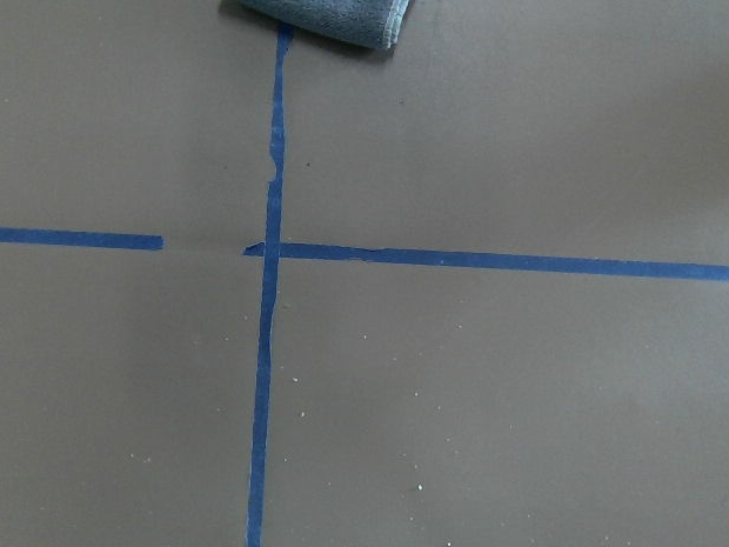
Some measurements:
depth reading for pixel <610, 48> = 0.356 m
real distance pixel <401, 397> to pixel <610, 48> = 0.268 m
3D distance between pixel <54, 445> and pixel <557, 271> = 0.353 m
